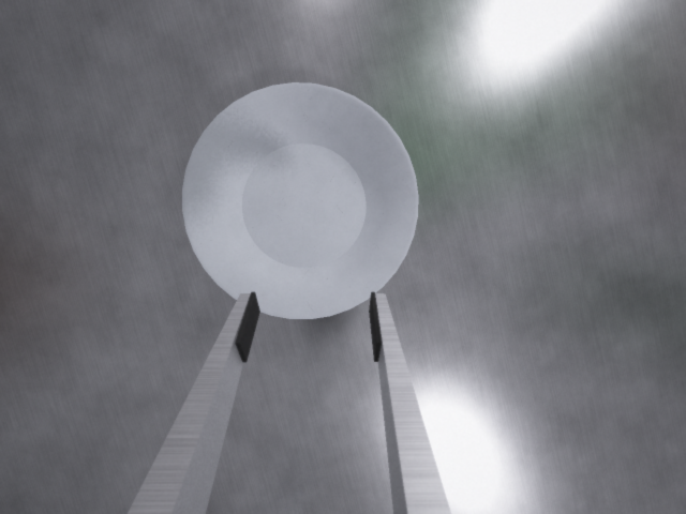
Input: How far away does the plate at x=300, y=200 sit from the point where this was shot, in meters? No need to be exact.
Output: It's about 0.26 m away.
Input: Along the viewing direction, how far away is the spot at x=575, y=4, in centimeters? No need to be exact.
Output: The depth is 27 cm.
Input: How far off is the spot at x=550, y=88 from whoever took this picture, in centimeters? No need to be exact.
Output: Maybe 27 cm.
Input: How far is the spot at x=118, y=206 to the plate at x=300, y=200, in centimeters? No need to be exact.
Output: Roughly 17 cm.
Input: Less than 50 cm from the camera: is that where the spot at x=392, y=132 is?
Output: Yes.
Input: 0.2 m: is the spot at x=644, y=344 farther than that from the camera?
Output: Yes.
